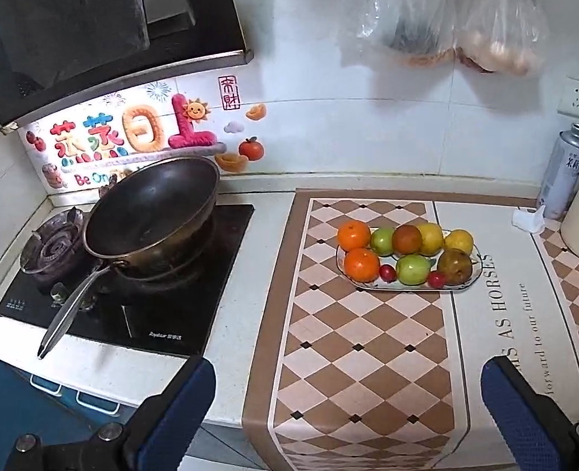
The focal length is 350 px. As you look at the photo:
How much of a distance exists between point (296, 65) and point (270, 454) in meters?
0.74

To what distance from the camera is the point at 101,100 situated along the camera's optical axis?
0.75m

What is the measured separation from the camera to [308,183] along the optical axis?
2.741ft

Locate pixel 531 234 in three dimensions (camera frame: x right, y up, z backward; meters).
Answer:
(0.540, 0.010, -0.637)

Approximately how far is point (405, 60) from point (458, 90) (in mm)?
146

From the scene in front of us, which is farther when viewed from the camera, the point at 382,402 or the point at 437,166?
the point at 437,166

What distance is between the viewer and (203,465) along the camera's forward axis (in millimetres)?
1053

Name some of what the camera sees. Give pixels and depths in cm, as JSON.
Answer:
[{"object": "wok", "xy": [154, 216], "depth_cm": 74.5}, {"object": "hob", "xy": [165, 311], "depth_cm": 61.9}]

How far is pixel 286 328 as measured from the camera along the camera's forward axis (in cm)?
56.4

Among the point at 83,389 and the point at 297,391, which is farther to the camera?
the point at 83,389

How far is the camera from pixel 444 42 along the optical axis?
49.7cm

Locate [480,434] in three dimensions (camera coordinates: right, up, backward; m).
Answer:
(0.272, -0.293, -0.386)

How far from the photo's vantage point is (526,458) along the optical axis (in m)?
0.06

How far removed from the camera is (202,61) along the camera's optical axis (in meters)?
0.57

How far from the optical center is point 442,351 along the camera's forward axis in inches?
19.03

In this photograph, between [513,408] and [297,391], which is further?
[297,391]

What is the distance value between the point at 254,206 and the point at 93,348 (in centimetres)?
49.1

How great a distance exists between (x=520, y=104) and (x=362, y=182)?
0.42 m
